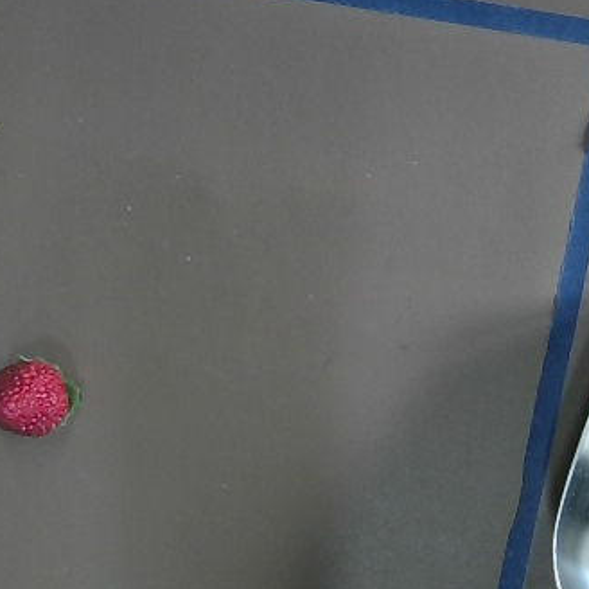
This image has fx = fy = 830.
How wide does the hand have to open to take the small red strawberry, in cm? No need to be exact.
3 centimeters
How far away does the small red strawberry sit from the point where this was shot, in cm? No need to be exact.
33 centimeters
